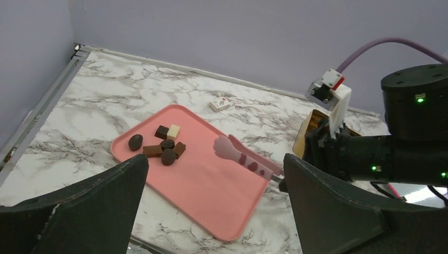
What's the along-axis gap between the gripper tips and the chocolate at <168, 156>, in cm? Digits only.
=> 17.4
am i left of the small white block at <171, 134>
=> No.
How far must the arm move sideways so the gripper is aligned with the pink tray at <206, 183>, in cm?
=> left: 3.2
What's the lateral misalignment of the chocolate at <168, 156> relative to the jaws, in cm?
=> left: 10.7
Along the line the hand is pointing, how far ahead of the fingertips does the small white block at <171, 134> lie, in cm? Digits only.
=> 23.8
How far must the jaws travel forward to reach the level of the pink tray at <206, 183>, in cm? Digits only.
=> 13.5
